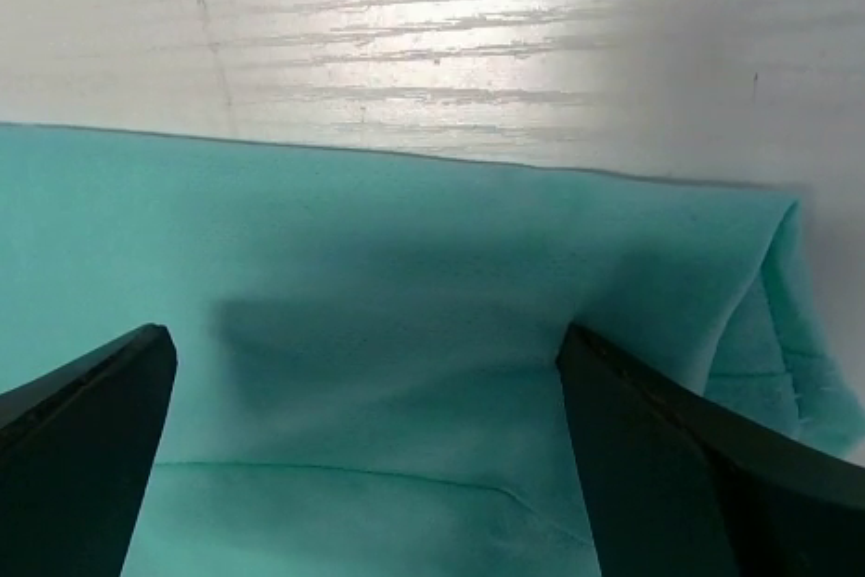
Query: Measure how far the cloth at x=362, y=524 is from the gripper's fingertips. Answer in centimeters. Leave out the unit.
Result: 4.8
